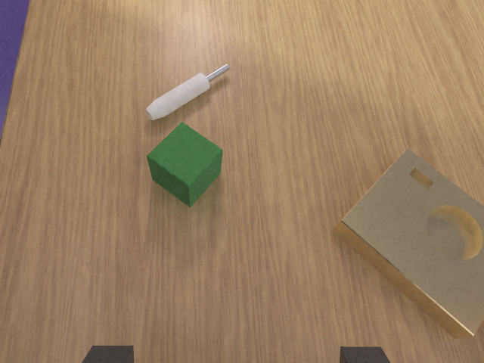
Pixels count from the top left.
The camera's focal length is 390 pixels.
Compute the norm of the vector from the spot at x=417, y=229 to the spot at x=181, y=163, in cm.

11.4

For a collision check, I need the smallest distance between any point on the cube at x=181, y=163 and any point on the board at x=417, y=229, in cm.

6.3

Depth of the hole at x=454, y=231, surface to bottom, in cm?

0.6

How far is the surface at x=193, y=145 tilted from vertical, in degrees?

90

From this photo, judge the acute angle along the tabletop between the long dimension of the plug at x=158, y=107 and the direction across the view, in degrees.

42

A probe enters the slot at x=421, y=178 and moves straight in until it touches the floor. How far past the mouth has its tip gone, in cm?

0.4

